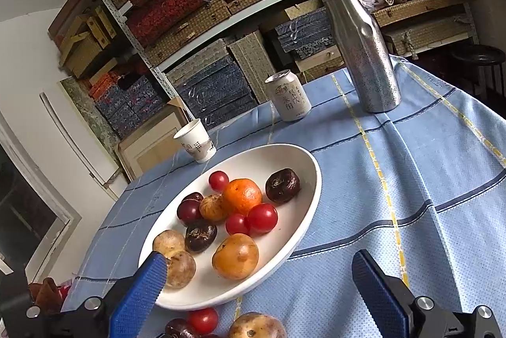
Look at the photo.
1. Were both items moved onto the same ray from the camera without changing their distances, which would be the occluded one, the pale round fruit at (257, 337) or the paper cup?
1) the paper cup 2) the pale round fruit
1) the paper cup
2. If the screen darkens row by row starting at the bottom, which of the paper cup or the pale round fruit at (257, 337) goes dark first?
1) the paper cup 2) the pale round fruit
2) the pale round fruit
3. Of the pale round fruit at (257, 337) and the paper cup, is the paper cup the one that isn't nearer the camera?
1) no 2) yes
2) yes
